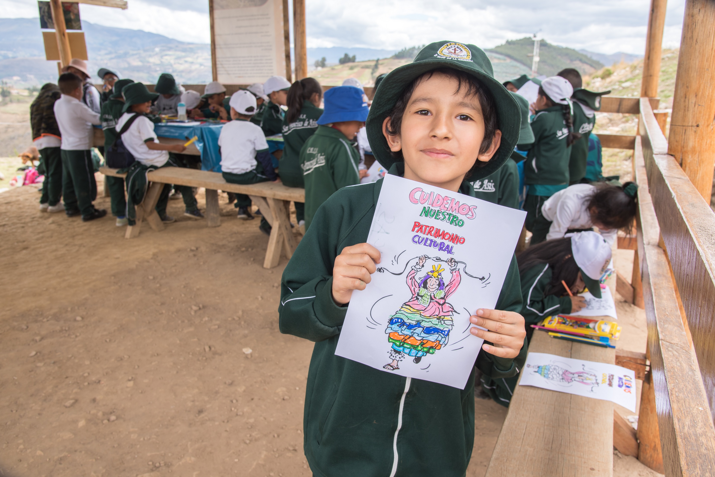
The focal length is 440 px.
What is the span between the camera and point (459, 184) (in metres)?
1.10

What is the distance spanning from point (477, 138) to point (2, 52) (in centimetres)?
6765

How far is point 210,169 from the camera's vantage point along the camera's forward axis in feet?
18.0

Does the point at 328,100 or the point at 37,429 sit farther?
the point at 328,100

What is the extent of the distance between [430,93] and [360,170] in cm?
312

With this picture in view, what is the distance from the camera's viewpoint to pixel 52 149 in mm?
5871

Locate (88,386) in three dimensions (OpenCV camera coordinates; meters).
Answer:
(-1.58, 0.87, 2.61)

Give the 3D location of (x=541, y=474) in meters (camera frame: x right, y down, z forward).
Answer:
(0.58, 0.75, 1.40)

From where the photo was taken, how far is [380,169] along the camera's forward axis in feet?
11.9

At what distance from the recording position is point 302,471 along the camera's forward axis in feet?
6.88

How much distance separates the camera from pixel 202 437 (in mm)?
2246

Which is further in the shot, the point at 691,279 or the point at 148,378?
the point at 148,378

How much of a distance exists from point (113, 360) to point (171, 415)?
77 centimetres

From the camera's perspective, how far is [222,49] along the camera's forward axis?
666cm

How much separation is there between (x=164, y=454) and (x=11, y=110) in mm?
33433

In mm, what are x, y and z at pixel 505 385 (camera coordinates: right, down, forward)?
(835, 829, 2496)

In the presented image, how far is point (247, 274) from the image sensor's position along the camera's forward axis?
165 inches

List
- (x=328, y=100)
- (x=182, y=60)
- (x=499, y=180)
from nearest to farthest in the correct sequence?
(x=499, y=180) → (x=328, y=100) → (x=182, y=60)

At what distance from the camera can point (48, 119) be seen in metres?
5.76

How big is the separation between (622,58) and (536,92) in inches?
684

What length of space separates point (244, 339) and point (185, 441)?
99 cm

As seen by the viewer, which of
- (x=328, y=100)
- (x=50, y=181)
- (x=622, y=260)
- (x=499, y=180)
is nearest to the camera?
(x=499, y=180)
